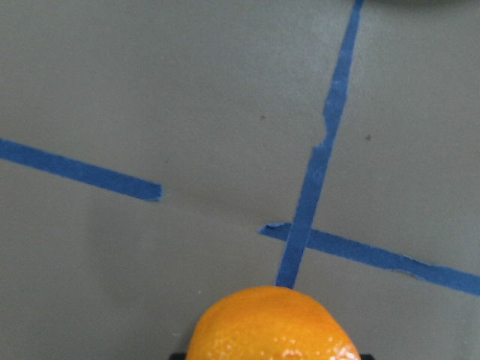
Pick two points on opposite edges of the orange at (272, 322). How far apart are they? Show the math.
Real size ≈ 5.9 cm
Edges: (198, 322), (336, 322)
Size in pixels = 336 − 198 = 138 px
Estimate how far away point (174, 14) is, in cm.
17.7
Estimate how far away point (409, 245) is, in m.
0.178
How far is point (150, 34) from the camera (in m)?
0.177
